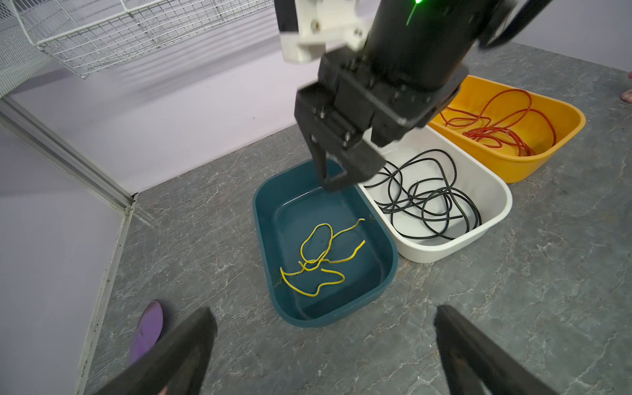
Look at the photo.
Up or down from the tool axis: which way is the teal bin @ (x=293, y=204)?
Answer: Down
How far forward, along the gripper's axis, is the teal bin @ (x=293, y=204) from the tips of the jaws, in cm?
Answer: 31.5cm
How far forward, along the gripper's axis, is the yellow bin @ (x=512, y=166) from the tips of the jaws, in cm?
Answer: 24.3cm
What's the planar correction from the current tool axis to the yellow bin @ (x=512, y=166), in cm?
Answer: Right: 28.5cm and down: 2.4cm
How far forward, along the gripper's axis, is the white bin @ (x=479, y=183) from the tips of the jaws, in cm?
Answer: 23.1cm
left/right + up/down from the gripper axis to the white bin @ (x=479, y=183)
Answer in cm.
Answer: Right: 23.4cm and down: 4.3cm
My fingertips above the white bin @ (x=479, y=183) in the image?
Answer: No
